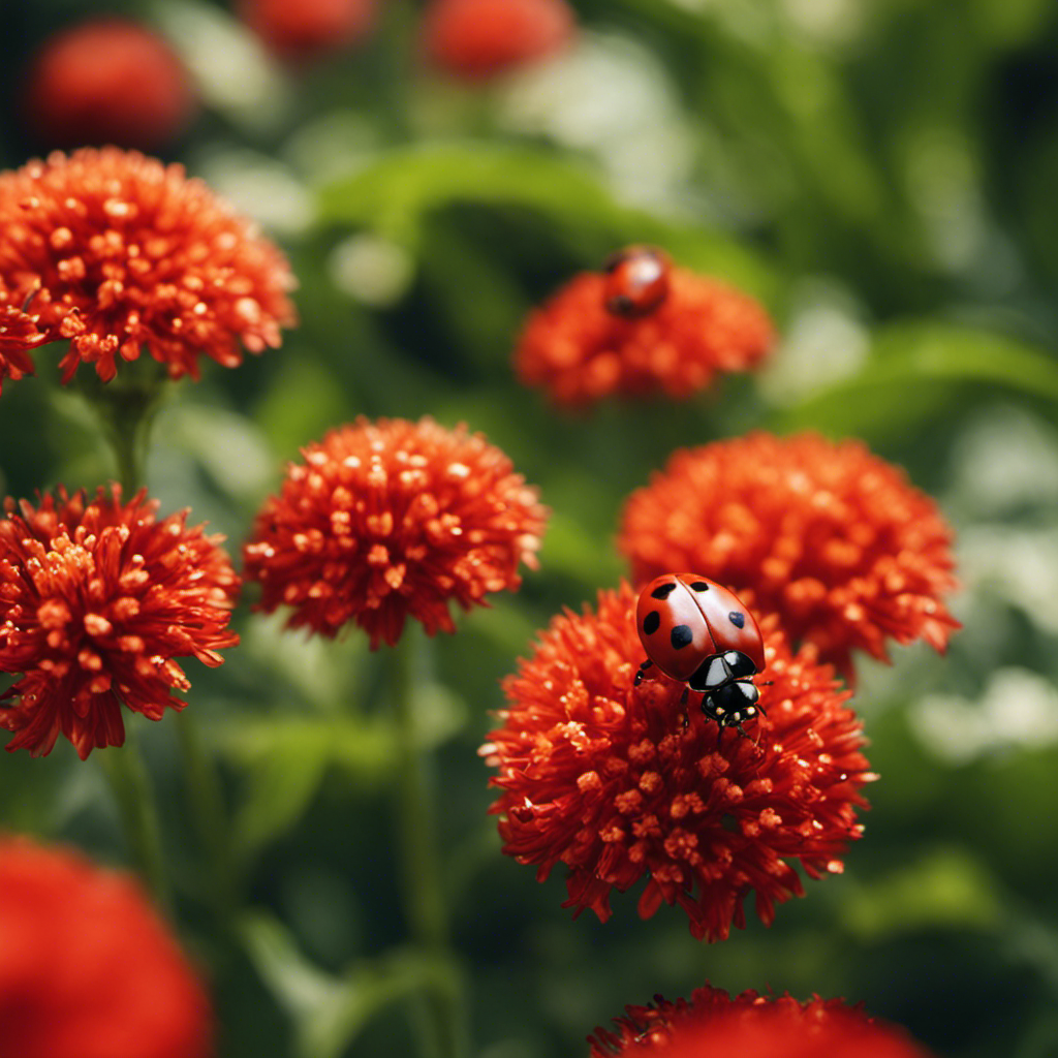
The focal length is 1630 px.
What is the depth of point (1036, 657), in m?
0.10
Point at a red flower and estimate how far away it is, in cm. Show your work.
Position in the image: (671, 776)
Edge pixels: (490, 735), (854, 820)
Span in the image = √((854 - 490)² + (820 - 735)²) = 374 px
Real span ≈ 1.6 cm
Distance = focal length × real span / span in the image = 1630 × 1.6 / 374 = 7.0 cm
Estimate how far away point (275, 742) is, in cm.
9.2
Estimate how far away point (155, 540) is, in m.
0.07
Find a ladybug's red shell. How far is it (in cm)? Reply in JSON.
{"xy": [693, 624], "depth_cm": 6.7}
